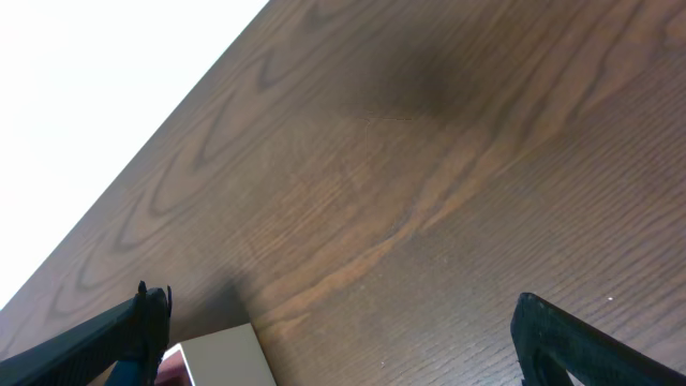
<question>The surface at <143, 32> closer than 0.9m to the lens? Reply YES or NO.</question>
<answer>YES</answer>
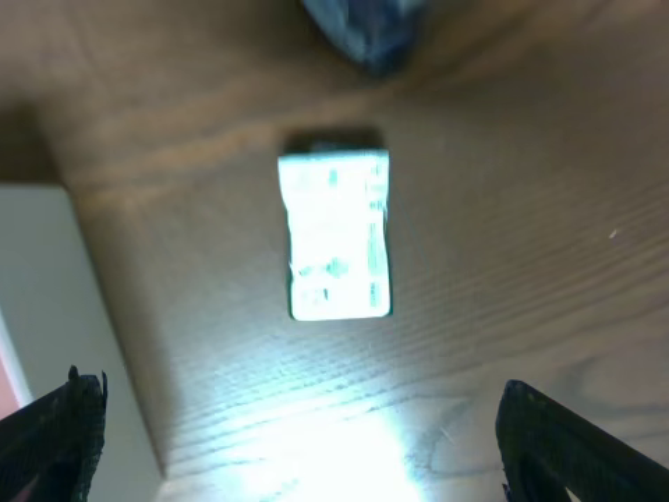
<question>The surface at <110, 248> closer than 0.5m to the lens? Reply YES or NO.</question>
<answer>YES</answer>
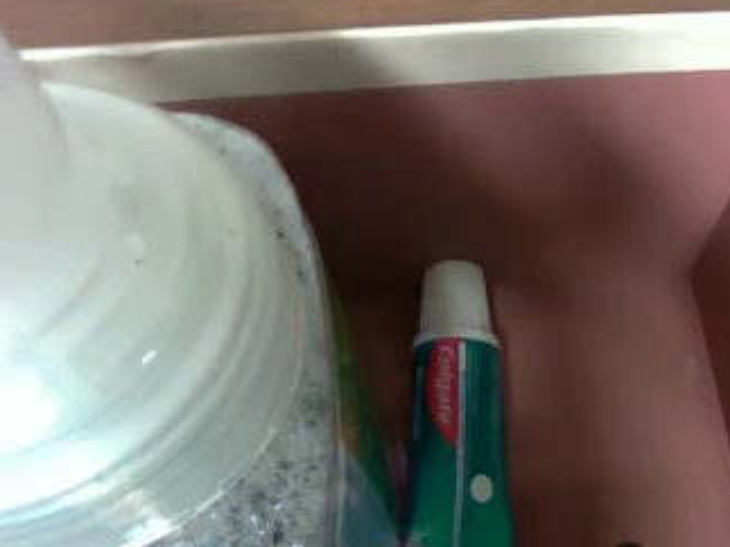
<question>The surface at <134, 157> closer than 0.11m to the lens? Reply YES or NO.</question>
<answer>YES</answer>
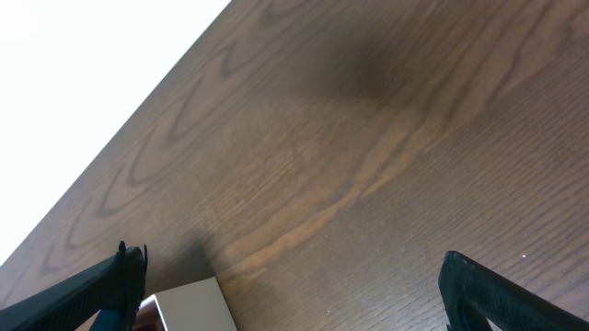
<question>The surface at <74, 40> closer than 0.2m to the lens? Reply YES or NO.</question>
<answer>NO</answer>
